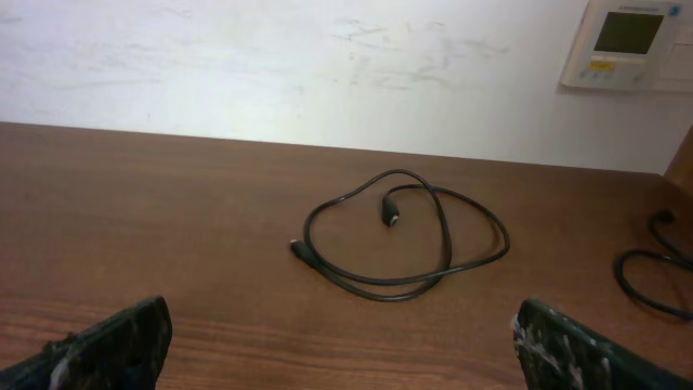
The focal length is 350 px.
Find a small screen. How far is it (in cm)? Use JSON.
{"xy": [628, 44], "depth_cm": 52.5}
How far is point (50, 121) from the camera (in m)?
0.624
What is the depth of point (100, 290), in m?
0.313
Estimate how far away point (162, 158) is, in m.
0.546
